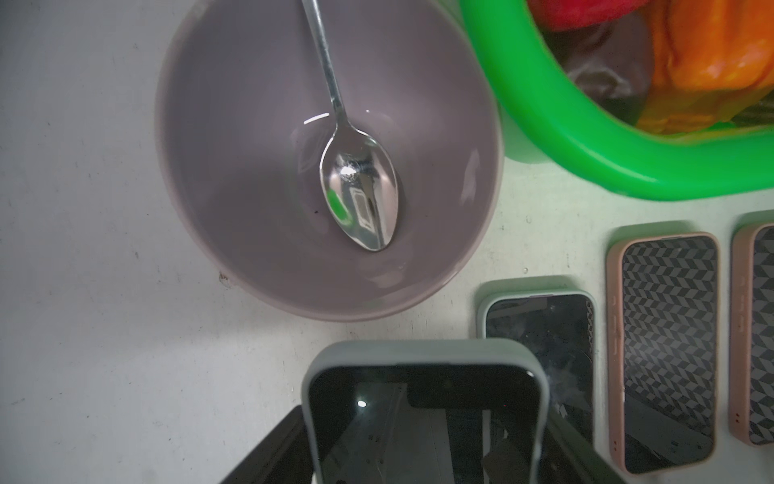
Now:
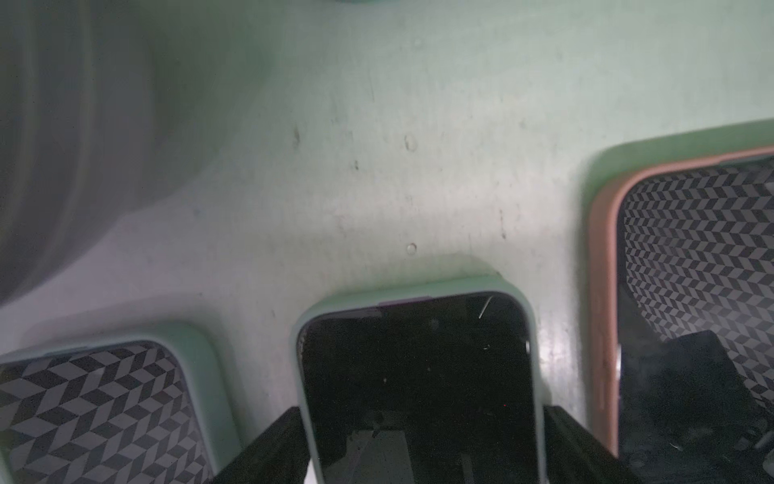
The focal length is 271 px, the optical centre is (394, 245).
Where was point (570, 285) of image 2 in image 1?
[598, 292]
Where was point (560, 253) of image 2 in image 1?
[593, 276]
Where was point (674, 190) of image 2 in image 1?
[641, 248]
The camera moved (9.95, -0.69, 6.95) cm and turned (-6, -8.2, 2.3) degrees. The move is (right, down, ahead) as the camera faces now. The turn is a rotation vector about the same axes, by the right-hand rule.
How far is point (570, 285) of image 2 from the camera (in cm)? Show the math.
Match in image 1: (598, 292)
Lens distortion: small
With the camera's turn undone = (598, 292) rotated by (6, 8.2, -2.3) degrees = (665, 257)
Parallax in x = 665 - 570 = 95 px
Pixels from centre = 665 - 394 = 271 px
Depth = (focal length × move right - pixels from centre × move ahead) / parallax = (271 × 9.95 - 271 × 6.95) / 95 = (2696.45 - 1883.45) / 95 = 813 / 95 = 8.6 cm
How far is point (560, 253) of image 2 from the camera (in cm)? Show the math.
Match in image 1: (593, 276)
Lens distortion: small
With the camera's turn undone = (593, 276) rotated by (6, 8.2, -2.3) degrees = (660, 240)
Parallax in x = 660 - 560 = 100 px
Pixels from centre = 660 - 394 = 266 px
Depth = (focal length × move right - pixels from centre × move ahead) / parallax = (271 × 9.95 - 266 × 6.95) / 100 = (2696.45 - 1848.7) / 100 = 847.75 / 100 = 8.5 cm
